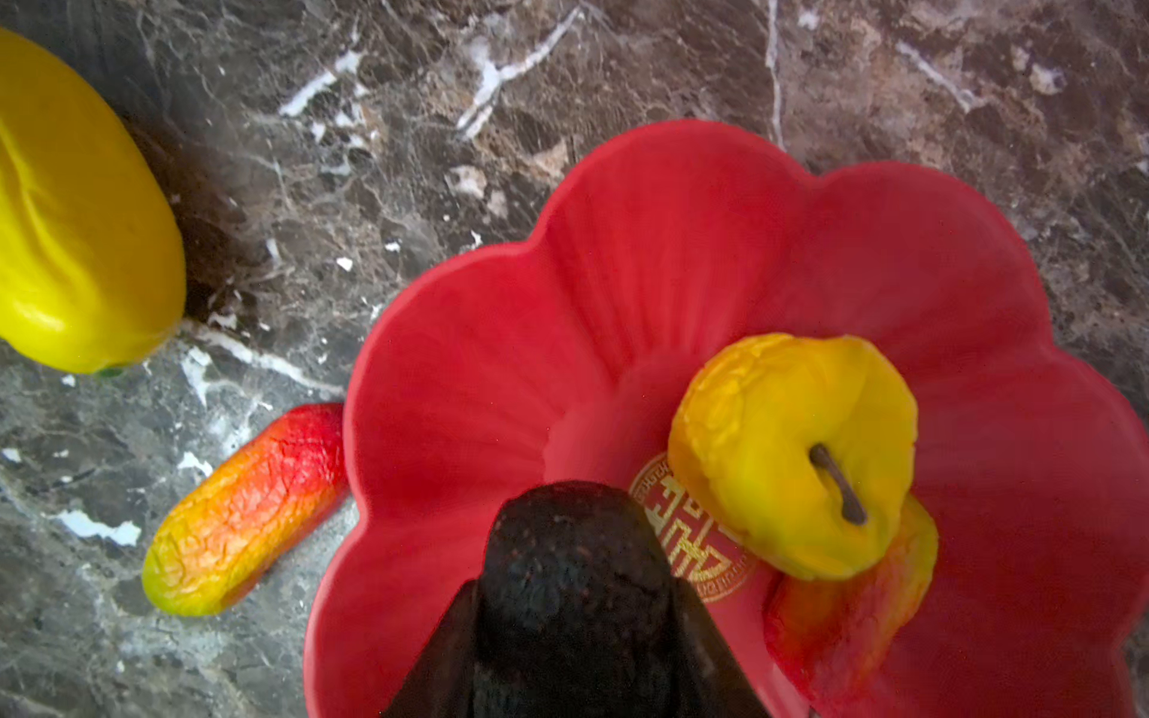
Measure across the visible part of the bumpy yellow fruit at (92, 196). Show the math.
True size ≈ 9.3 cm
Edge pixels: (92, 88), (92, 371)
Size in the image = 371 - 88 = 283 px
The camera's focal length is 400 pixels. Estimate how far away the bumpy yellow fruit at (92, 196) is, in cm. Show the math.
Distance from the camera = focal length × true size / size in the image = 400 × 9.3 / 283 = 13.1 cm
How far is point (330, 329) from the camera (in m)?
0.161
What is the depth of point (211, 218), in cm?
15.9
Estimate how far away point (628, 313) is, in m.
0.153
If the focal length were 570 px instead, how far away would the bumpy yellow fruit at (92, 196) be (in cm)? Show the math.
Distance from the camera = focal length × true size / size in the image = 570 × 9.3 / 283 = 18.7 cm
